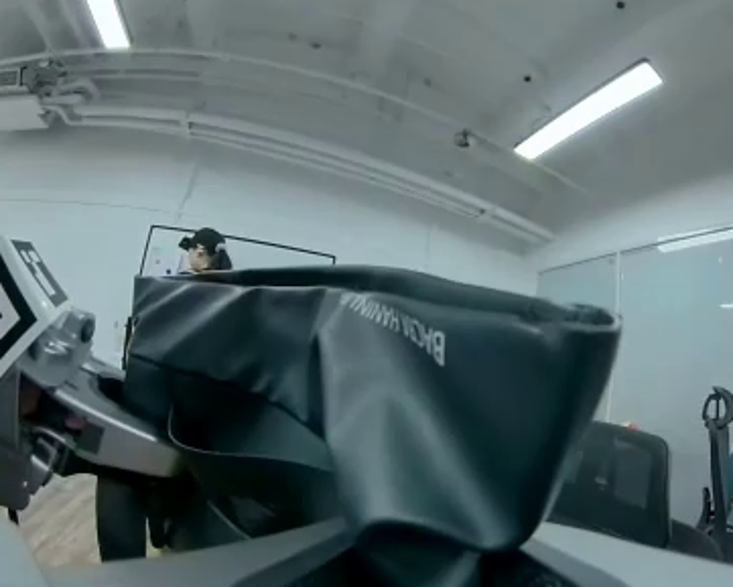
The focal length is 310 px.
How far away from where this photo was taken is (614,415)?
194.5 cm

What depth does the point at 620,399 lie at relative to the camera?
76.34 inches

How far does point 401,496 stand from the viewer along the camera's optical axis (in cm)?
6.8

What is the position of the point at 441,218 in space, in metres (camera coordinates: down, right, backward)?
(-0.898, 0.855, -3.524)

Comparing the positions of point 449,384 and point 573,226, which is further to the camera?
point 573,226

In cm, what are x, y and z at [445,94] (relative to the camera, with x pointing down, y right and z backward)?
(-213.1, 74.2, -296.3)

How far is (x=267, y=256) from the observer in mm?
2030

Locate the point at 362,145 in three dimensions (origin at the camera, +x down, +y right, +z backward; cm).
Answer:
(-149.8, -7.5, -306.0)

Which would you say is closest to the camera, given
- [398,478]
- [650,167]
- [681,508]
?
[398,478]

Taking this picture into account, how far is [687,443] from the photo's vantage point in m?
1.265

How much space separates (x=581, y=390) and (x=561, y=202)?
4.064 m

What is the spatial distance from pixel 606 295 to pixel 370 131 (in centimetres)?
287.3

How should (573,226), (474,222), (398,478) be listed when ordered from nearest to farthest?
(398,478) < (573,226) < (474,222)

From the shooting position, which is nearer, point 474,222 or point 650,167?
point 650,167

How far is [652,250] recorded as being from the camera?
1983mm

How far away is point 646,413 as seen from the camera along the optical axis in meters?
1.667

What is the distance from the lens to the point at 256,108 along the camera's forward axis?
2.831 metres

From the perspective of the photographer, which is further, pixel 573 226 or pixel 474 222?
pixel 474 222

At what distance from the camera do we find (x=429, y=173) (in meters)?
3.224

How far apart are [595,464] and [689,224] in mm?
2722

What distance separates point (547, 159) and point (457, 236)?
1.378 m

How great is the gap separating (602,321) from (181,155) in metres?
3.758

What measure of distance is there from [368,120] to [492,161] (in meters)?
1.372
